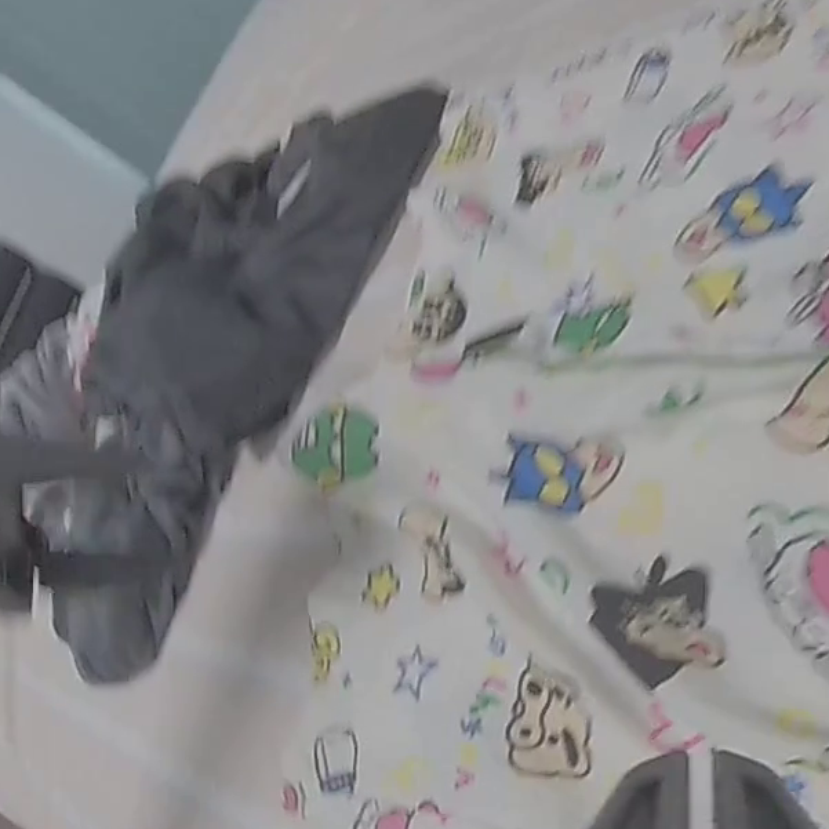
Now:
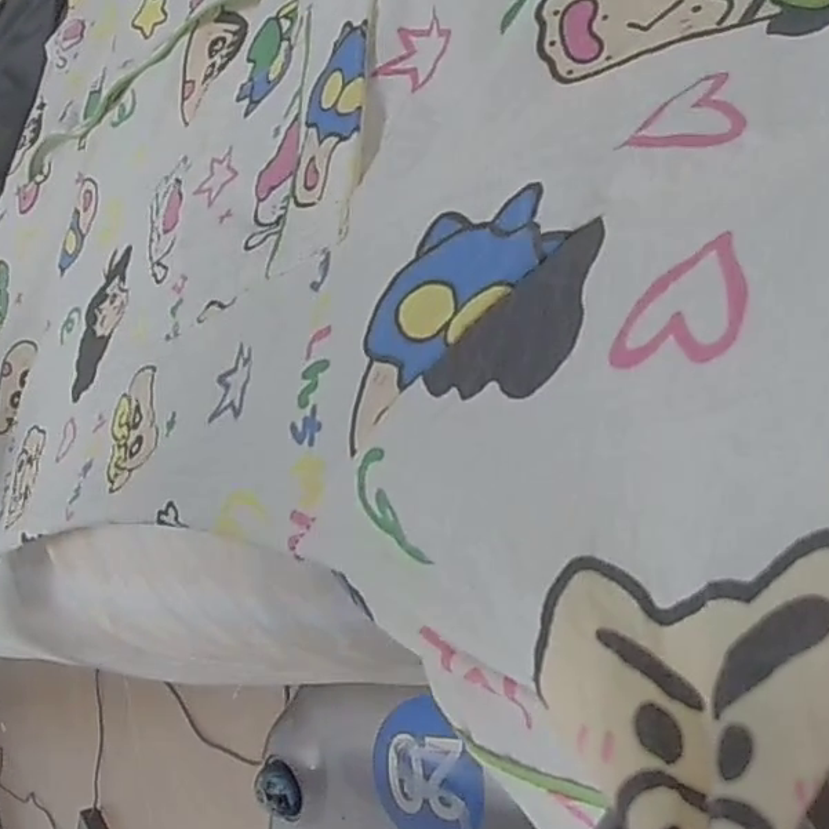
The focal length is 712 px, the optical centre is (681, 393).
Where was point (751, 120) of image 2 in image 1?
moved
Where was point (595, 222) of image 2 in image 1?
moved
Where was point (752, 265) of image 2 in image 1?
moved
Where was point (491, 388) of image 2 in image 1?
moved
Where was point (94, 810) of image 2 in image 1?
out of view
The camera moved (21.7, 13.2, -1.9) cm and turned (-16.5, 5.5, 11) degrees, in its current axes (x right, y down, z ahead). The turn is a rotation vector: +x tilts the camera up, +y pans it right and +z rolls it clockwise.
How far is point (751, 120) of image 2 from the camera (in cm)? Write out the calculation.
Same point in image 1: it moved, so can't triangulate
Depth: about 10.1 cm
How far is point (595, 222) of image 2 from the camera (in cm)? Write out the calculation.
Same point in image 1: it moved, so can't triangulate
Depth: about 10.6 cm
